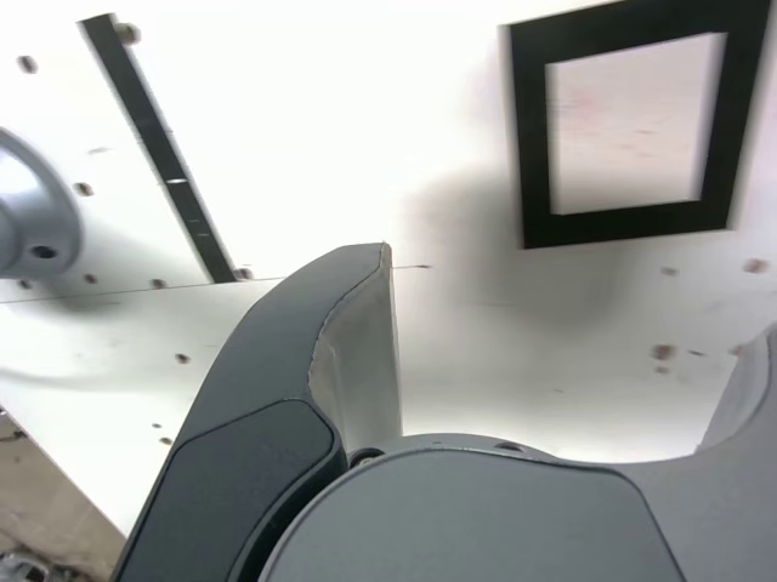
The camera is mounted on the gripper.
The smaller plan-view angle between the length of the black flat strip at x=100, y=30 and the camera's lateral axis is 77°.
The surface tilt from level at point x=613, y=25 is 0°.
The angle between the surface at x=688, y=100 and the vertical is 90°.
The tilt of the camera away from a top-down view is 37°.
